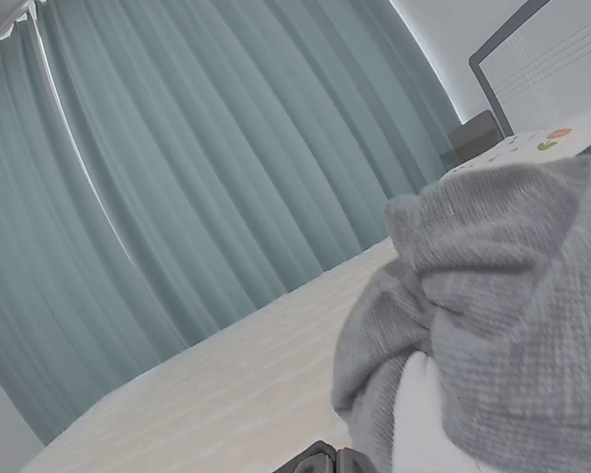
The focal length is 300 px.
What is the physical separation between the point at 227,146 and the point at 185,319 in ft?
2.746

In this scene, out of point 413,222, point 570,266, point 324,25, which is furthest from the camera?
point 324,25

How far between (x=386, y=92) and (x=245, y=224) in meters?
0.888

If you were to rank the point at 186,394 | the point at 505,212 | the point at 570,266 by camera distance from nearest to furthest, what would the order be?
the point at 570,266, the point at 505,212, the point at 186,394

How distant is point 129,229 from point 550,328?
162.0 centimetres

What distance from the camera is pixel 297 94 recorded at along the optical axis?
52.76 inches

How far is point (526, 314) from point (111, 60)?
190.5 cm

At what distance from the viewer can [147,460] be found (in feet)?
1.036

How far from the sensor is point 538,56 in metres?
0.641

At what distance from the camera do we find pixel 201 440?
0.304 meters

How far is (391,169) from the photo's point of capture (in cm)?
134.1

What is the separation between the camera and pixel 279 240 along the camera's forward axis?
1370mm

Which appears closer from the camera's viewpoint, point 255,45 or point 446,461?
point 446,461

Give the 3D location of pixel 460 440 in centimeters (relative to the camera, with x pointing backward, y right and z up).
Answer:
(-7.8, 5.6, -6.8)

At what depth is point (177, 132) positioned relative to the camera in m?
1.373

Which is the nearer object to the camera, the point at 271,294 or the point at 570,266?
the point at 570,266

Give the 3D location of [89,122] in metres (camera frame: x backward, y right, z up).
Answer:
(-1.393, -1.057, 0.621)

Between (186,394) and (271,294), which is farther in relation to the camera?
(271,294)

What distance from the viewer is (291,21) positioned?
134.2cm

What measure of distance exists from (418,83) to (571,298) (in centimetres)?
153.1

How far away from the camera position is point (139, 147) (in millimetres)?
1388

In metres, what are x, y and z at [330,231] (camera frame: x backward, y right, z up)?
(-1.351, 0.156, 0.024)

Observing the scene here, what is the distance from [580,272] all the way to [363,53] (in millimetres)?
1544
